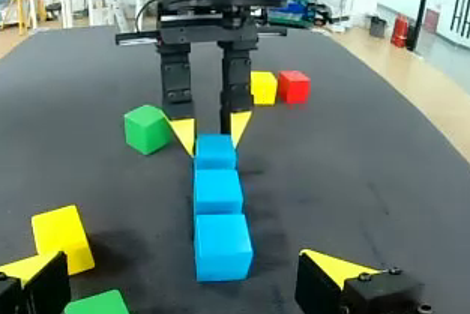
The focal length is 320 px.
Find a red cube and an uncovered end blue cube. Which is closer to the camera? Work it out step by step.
Red cube: pixel (293, 83), depth ~ 36.0 cm
Uncovered end blue cube: pixel (222, 244), depth ~ 16.8 cm
Depths: 16.8 < 36.0
Closer: uncovered end blue cube
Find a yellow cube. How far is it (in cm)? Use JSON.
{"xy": [59, 233], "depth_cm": 16.5}
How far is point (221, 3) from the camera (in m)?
0.15
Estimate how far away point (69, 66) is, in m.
0.45
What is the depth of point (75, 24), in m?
3.35
